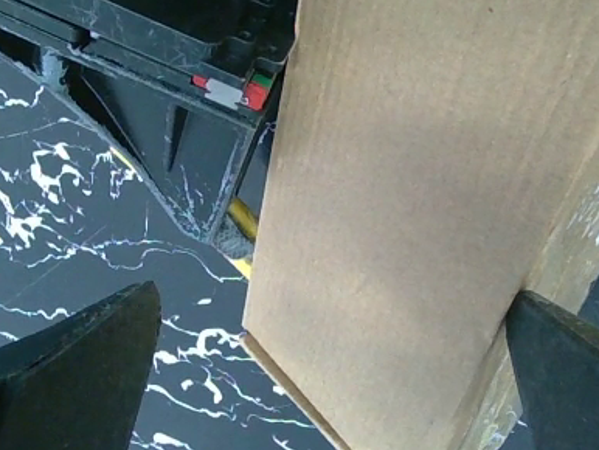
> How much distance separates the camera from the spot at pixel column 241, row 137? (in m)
About 0.173 m from the camera.
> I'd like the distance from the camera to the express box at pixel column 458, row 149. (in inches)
I'd say 5.4 in.
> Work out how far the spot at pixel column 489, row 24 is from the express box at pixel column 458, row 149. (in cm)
Straight line: 2.9 cm.
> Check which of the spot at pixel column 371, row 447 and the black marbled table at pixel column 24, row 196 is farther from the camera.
The black marbled table at pixel column 24, row 196 is deeper.
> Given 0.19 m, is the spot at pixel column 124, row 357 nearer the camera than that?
yes
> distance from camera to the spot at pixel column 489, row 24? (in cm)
12.0 cm or so.
